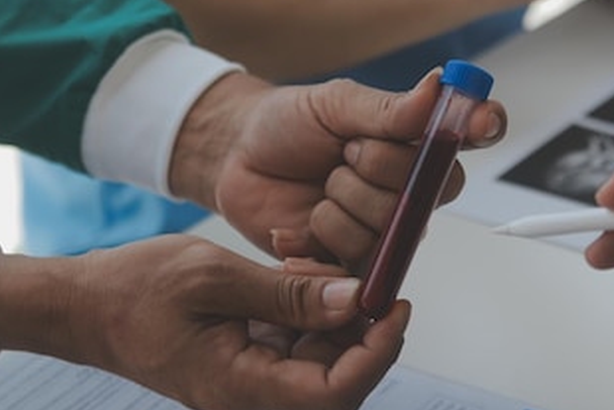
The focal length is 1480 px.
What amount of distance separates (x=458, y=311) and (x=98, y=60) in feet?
0.99

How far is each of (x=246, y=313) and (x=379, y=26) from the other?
1.73 ft

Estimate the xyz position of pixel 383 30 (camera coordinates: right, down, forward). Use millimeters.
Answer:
(66, -151, 1278)

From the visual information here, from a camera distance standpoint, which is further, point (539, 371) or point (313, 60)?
point (313, 60)

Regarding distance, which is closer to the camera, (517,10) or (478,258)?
(478,258)

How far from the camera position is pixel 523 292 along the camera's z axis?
0.96 meters

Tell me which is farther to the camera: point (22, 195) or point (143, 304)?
point (22, 195)

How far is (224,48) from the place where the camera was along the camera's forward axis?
4.33 ft

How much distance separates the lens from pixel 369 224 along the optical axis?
897mm

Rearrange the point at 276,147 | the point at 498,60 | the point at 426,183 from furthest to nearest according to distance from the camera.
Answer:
the point at 498,60, the point at 276,147, the point at 426,183

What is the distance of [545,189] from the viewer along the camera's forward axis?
41.7 inches

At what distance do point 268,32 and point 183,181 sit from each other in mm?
292

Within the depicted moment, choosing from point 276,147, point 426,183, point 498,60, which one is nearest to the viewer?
point 426,183

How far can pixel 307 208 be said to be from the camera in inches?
37.7

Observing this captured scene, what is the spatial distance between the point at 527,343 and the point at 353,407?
18 cm

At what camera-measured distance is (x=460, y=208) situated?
1.05 metres

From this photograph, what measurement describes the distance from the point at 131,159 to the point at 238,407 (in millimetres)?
309

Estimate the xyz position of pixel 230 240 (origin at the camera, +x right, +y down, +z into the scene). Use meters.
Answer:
(-0.05, 0.02, 1.03)

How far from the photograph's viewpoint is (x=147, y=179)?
1.05m

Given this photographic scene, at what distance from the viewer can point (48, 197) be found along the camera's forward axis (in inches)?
55.7

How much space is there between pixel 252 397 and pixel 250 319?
0.18 feet

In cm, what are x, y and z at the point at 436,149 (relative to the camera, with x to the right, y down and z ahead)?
(7, -3, 79)

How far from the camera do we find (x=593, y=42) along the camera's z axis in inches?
50.5
